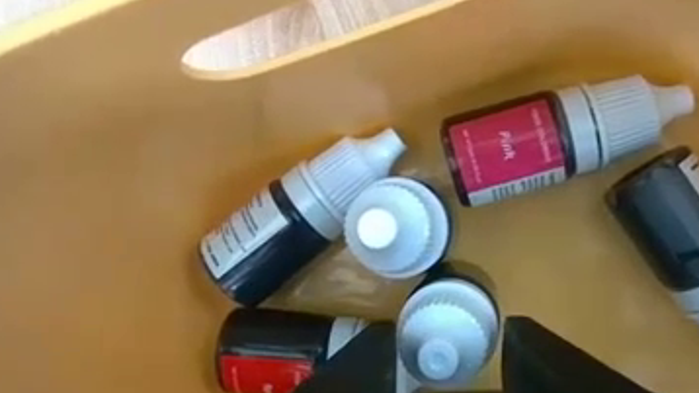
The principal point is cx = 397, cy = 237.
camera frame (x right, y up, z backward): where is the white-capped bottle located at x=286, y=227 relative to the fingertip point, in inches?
(-1.3, 0.8, -0.8)
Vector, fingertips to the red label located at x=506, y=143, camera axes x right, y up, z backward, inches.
(0.4, 1.5, -0.5)
